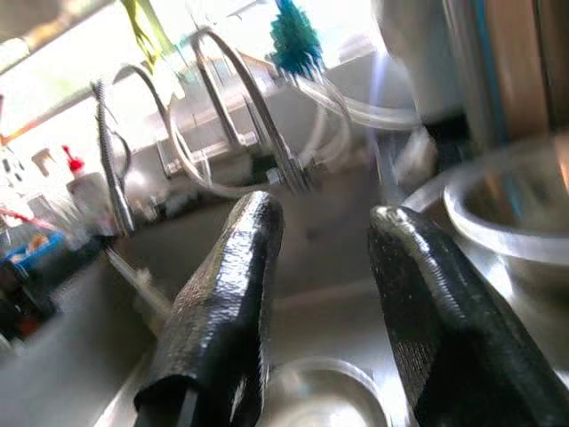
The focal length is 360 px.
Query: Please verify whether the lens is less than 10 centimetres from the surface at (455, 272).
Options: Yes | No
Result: Yes
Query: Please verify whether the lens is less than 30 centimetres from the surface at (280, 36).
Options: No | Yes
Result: No
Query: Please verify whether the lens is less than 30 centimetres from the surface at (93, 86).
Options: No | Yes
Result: No
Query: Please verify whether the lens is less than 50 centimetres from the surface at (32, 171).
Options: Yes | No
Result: No
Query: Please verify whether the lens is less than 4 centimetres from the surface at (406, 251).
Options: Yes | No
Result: No
